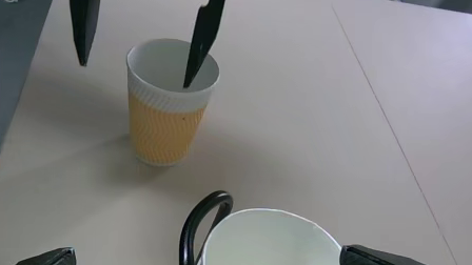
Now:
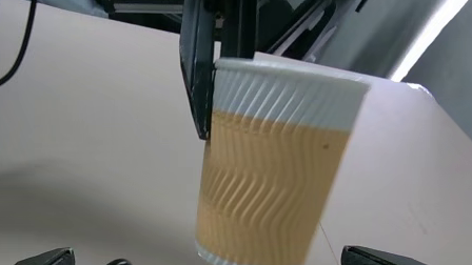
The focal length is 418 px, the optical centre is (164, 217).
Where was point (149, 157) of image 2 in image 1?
[227, 102]
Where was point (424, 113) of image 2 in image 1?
out of view
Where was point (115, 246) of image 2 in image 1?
[195, 192]
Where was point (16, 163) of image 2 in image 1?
[93, 108]
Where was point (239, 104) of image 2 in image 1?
moved
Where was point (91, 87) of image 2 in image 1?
[165, 32]
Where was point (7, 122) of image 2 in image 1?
[83, 68]
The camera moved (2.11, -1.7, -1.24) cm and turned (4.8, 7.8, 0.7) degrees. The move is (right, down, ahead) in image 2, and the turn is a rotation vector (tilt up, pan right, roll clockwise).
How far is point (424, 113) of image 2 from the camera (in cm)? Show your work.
Same point in image 1: out of view, so can't triangulate
Depth ~ 72.6 cm
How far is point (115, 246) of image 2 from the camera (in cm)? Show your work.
Same point in image 1: (195, 192)
Lens distortion: small
Corrected for the turn = (195, 192) rotated by (-4.8, -7.8, -0.7) degrees = (138, 227)
Parallax in x = 138 - 115 = 23 px
Pixels from centre = 138 - 164 = -26 px
Depth = (focal length * move right - pixels from centre * move ahead) / parallax = (418 * 2.11 - (-26) * (-1.24)) / 23 = (881.98 - 32.24) / 23 = 849.74 / 23 = 36.9 cm
